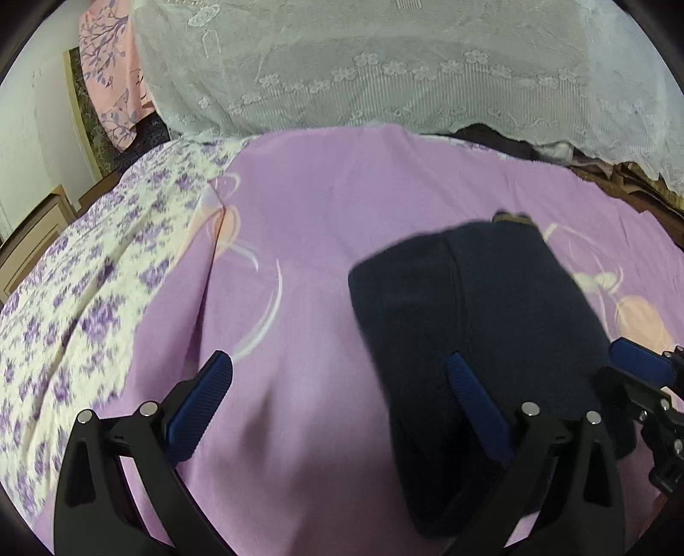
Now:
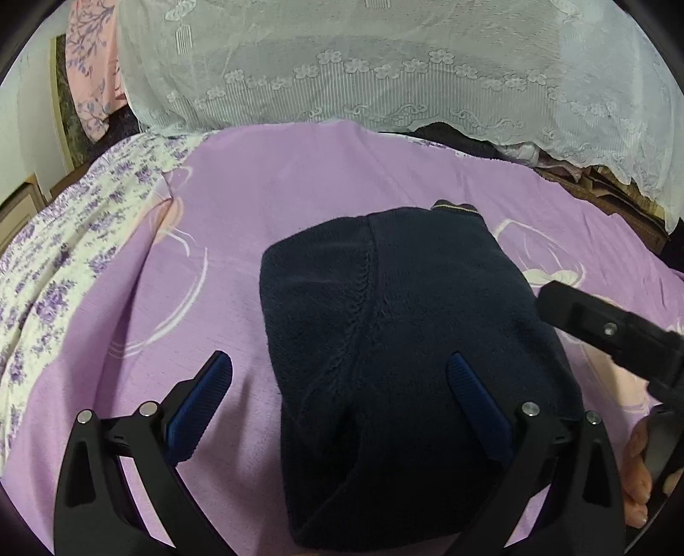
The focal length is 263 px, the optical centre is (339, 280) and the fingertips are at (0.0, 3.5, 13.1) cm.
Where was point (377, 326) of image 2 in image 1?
[471, 339]
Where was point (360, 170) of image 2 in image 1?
[416, 178]
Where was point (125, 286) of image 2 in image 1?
[194, 302]
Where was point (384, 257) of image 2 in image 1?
[465, 274]
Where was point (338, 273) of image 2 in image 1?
[429, 291]
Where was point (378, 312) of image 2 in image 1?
[470, 327]
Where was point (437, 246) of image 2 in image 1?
[509, 262]
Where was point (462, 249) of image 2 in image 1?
[525, 261]
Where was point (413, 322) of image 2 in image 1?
[500, 337]
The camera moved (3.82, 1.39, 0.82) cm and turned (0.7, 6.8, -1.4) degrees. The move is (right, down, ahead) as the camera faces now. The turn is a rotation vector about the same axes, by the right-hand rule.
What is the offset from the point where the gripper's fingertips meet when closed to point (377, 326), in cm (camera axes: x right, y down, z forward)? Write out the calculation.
Same point in image 1: (471, 339)
Lens distortion: too large to triangulate
Depth by eye: about 12.6 cm
Right of the camera = (x - centre x) * depth / focal length = (377 - 339) * 12.6 / 263 = 1.8 cm
Down from the camera = (y - centre y) * depth / focal length = (326 - 280) * 12.6 / 263 = 2.2 cm
From the fingertips = (right, down, depth) - fingertips = (1.8, 2.2, 12.6) - (0.0, 3.5, 13.1) = (1.8, -1.3, -0.5) cm
Is that point where the fingertips would close? maybe
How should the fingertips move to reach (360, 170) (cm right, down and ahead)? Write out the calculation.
Same point in image 1: (416, 178)
Lens distortion: too large to triangulate
Depth by eye: about 31.2 cm
Right of the camera: about 2.7 cm
Down from the camera: about -13.8 cm
From the fingertips = (right, down, depth) - fingertips = (2.7, -13.8, 31.2) - (0.0, 3.5, 13.1) = (2.7, -17.3, 18.1) cm
Is that point where the fingertips would close? no
